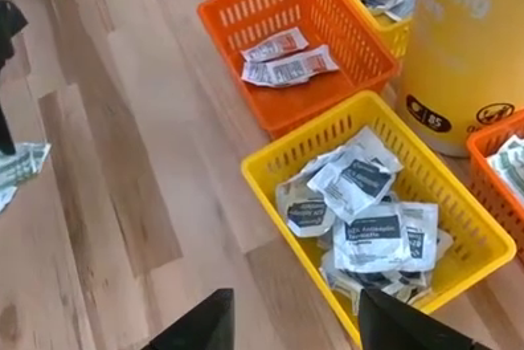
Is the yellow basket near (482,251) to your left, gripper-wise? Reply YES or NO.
NO

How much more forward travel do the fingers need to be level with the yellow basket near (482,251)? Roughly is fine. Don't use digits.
One hundred fifty-nine millimetres

